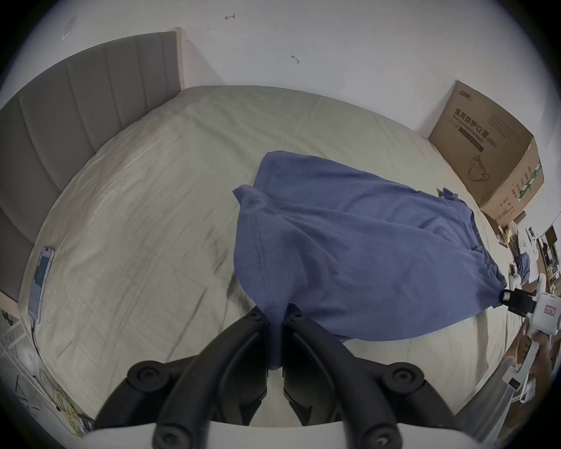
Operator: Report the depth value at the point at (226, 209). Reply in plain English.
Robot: The distance from the camera to the point at (226, 209) is 9.2 in.
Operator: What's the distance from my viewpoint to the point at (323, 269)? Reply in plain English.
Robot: The distance between the lens and the point at (323, 269) is 7.2 in.
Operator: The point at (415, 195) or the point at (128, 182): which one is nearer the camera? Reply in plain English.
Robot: Comparing how far the point at (415, 195) and the point at (128, 182) are from the camera, the nearer is the point at (128, 182).
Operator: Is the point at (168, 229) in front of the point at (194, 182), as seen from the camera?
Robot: yep
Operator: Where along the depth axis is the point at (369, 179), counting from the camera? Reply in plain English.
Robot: The point at (369, 179) appears at a camera distance of 12.2 in.
